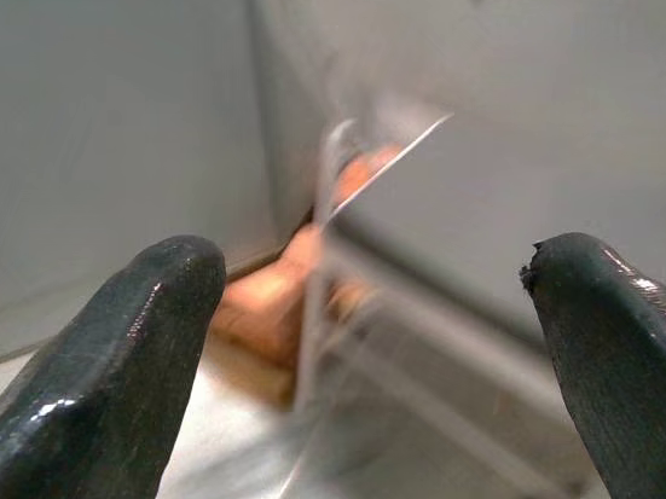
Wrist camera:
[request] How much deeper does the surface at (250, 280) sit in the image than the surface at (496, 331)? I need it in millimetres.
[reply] That's about 407 mm.
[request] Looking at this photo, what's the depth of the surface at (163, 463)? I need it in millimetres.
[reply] Its depth is about 77 mm.
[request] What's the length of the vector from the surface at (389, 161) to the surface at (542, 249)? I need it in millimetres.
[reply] I get 501 mm.
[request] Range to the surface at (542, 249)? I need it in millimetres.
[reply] Maybe 97 mm.
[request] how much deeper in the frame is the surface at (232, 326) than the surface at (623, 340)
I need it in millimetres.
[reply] Around 762 mm deeper.
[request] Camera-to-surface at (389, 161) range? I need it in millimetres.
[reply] 586 mm.
